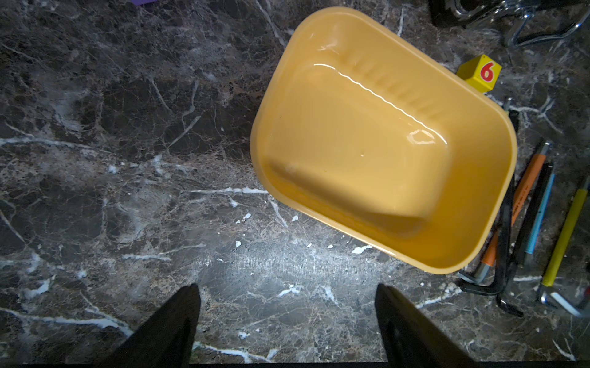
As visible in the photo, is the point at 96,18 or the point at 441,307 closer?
the point at 96,18

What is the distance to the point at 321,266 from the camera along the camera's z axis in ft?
0.80

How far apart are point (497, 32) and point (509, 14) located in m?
0.04

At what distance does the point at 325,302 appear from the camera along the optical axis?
24.6cm

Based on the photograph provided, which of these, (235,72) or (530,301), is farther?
(530,301)

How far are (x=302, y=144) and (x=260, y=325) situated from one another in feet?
0.65

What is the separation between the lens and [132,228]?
0.700 feet

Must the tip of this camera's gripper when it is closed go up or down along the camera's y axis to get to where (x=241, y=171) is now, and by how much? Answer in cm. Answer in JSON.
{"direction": "up", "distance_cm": 5.8}

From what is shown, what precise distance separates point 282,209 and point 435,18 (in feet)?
0.90

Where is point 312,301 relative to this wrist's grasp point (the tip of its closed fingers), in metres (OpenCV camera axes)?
(0.026, 0.085, 0.149)

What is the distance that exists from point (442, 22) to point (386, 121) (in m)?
0.12

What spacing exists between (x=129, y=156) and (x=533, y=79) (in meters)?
0.51

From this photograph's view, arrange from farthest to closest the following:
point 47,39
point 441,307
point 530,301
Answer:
1. point 530,301
2. point 441,307
3. point 47,39

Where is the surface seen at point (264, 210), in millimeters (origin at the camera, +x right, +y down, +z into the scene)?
(-29, 33, 232)

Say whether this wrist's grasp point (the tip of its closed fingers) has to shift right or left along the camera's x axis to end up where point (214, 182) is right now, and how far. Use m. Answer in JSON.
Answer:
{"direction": "left", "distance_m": 0.083}

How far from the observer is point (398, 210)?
0.819ft

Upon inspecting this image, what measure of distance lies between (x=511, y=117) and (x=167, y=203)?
0.43 m

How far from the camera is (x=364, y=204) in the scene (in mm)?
243

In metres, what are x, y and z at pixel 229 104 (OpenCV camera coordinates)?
(-0.066, -0.076, 0.223)

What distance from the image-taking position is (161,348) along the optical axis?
2.68 inches

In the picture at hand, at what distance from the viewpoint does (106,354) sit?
21.4 centimetres

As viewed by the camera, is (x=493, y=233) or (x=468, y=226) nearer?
(x=468, y=226)

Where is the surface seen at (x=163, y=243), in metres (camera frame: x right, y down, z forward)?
(-0.135, 0.064, 0.218)

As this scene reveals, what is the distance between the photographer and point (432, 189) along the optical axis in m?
0.25

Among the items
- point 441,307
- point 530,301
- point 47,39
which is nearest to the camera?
point 47,39

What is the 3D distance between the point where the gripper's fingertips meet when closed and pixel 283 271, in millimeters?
151

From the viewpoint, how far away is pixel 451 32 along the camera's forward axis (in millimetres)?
256
